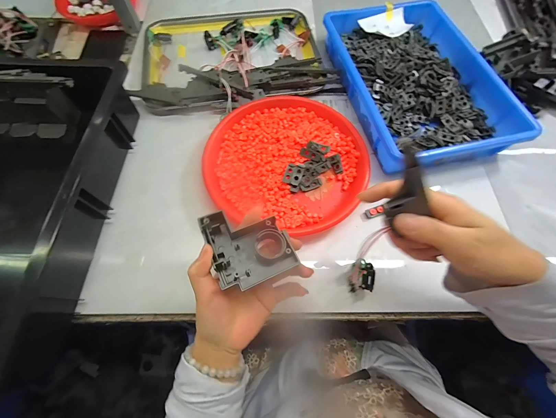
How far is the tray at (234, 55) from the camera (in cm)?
49.6
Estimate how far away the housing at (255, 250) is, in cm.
24.9
